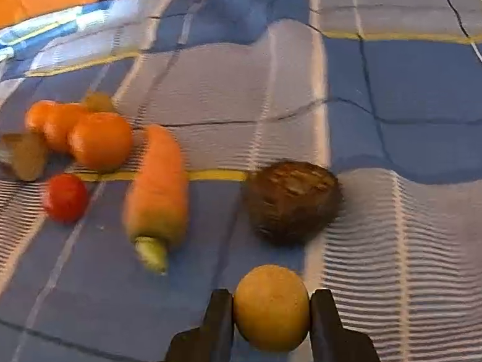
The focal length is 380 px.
Should someone behind the camera, looking the same way, grab the carrot with their left or right hand to avoid reaching across their body? left
To crop the small red tomato at <66, 196> out of this picture while leaving the round yellow-brown fruit at <272, 309> in, which edge, left or right, should the crop come from? left
To stop the small red tomato at <66, 196> from being pushed sideways into the carrot, which side of the small red tomato at <66, 196> should a stopper go on, right or left, as the camera sees it? right
To get the carrot sharp after focusing on the round yellow-brown fruit at <272, 309>, would the focus have to move closer in? no
